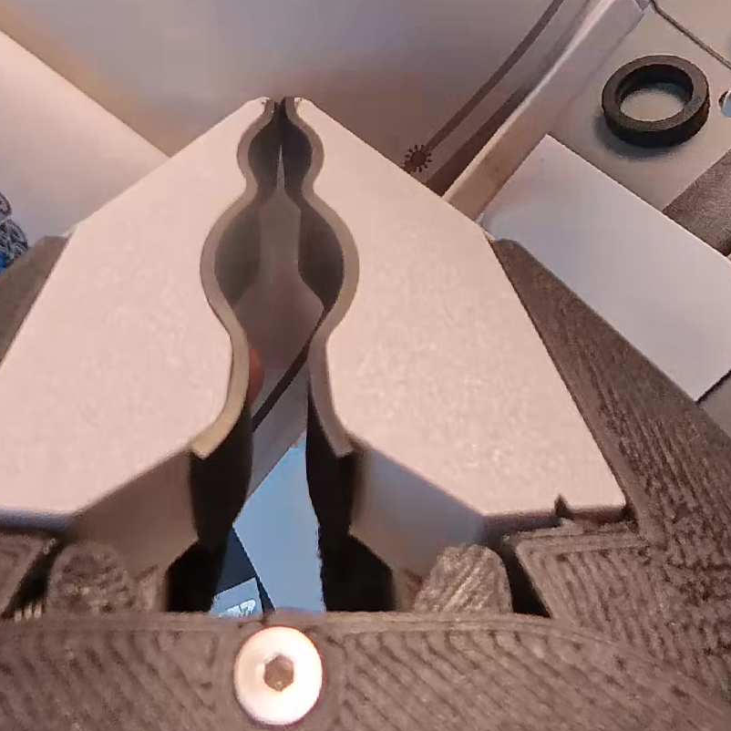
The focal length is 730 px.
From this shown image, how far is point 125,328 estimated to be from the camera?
0.268 feet

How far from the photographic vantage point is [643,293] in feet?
1.017

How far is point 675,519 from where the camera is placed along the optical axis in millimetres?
73

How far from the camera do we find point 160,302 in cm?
8.5

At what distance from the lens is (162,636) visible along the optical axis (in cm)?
5.8

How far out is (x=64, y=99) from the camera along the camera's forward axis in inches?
4.62

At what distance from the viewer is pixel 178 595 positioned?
34.6 centimetres

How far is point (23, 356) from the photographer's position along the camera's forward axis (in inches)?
3.06

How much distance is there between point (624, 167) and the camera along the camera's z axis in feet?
1.086
